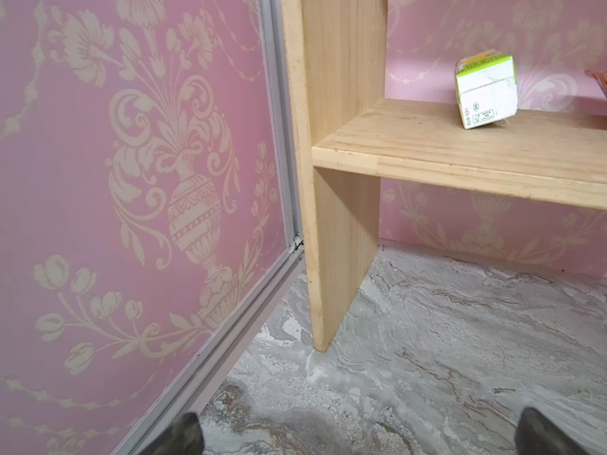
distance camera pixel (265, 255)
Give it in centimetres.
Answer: 54.5 centimetres
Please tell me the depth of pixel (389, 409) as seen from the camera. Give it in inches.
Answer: 11.2 inches
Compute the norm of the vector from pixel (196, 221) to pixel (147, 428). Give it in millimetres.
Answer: 212 millimetres
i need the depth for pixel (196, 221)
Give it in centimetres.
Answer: 40.4 centimetres
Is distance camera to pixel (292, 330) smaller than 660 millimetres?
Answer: yes
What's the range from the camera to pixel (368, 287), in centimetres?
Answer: 43.1 centimetres
